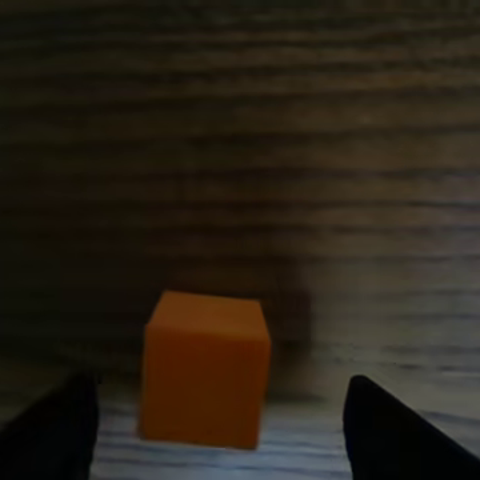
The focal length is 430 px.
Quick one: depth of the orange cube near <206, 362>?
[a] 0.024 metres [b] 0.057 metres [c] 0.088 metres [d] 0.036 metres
c
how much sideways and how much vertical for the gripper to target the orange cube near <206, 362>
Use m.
0.002 metres to the left and 0.014 metres up
